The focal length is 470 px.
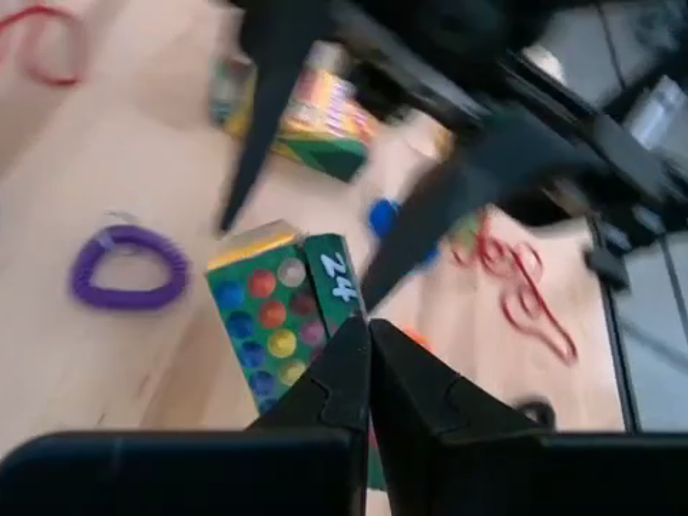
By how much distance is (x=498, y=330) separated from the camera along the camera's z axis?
346 millimetres

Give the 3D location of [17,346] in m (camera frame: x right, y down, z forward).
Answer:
(-0.141, 0.038, 0.193)

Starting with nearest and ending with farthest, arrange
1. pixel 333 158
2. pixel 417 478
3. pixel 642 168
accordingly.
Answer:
pixel 417 478
pixel 642 168
pixel 333 158

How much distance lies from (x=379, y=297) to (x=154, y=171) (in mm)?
185

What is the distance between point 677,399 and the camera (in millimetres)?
1872

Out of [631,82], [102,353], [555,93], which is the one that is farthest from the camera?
[555,93]

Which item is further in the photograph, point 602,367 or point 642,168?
point 602,367

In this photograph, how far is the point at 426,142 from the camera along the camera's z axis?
409mm

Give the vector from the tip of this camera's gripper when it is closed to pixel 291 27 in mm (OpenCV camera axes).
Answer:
(-21, -85, 20)

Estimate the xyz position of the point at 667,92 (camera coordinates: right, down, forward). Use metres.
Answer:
(0.331, -0.170, 0.486)

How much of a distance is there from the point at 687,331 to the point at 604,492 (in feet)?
8.67

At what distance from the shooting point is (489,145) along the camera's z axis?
5.56 inches

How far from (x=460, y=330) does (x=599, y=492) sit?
11.74 inches

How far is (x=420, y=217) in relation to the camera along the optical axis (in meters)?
0.14

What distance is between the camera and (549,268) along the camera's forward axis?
0.42 metres

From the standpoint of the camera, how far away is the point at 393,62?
0.511 feet

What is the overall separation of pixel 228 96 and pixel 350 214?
0.380 feet

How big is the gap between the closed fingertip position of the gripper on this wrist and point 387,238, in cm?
5.0

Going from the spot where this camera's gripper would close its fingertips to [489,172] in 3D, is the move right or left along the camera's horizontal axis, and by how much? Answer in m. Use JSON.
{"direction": "right", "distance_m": 0.038}

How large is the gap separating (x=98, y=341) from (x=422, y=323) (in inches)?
7.67

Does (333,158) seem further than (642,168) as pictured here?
Yes

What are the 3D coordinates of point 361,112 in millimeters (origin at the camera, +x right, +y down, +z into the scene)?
(12, -104, 334)

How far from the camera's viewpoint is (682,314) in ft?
7.27

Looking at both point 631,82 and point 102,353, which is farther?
point 631,82

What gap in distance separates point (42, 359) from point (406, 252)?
0.546 feet

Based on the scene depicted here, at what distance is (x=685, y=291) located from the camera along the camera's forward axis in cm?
232.6

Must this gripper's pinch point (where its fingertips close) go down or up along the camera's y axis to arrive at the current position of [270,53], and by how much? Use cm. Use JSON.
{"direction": "up", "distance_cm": 7.7}
